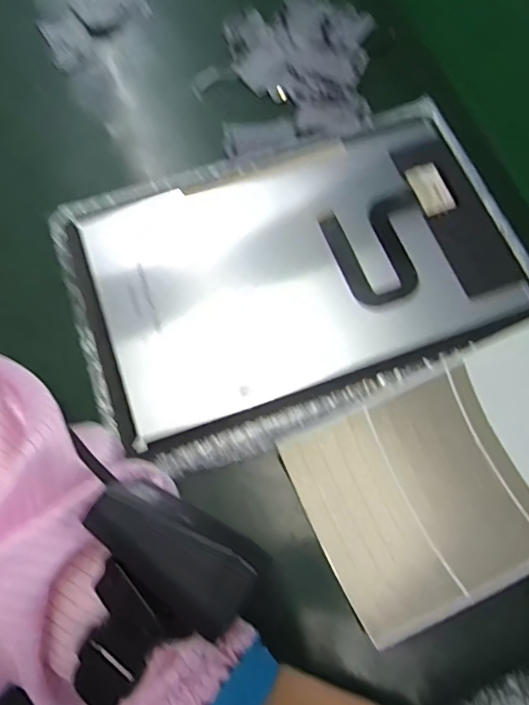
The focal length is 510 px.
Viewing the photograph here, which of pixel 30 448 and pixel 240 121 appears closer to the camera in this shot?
pixel 30 448

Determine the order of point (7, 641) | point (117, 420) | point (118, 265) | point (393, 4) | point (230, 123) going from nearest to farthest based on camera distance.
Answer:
point (7, 641) < point (117, 420) < point (118, 265) < point (230, 123) < point (393, 4)

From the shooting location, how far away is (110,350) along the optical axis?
29.1 cm

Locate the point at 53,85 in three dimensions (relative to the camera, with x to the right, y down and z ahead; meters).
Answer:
(-0.158, -0.201, 0.396)

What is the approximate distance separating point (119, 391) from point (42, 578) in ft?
0.389

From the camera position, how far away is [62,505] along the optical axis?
0.641ft

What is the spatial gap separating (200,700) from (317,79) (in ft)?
1.249

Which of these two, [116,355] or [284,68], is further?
[284,68]

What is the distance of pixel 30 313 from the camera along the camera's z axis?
1.083 feet

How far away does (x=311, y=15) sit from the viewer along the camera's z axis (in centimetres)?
39.7

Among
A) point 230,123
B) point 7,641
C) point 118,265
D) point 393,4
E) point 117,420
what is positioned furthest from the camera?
point 393,4

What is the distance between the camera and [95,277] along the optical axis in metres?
0.307

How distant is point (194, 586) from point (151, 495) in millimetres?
40

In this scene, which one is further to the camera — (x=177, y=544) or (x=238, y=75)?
(x=238, y=75)

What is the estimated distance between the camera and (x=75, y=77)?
39.4 cm

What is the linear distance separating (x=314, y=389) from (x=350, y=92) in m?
0.225

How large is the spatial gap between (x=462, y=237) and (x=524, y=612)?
21.3 centimetres

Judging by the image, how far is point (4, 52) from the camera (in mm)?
401

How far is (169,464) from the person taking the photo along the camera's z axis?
27.1 centimetres

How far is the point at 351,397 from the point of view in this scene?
27.7cm

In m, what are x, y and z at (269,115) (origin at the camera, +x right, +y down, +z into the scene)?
(0.004, -0.168, 0.368)

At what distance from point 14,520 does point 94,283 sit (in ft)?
0.516

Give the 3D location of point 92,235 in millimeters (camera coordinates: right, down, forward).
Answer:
(-106, -72, 319)
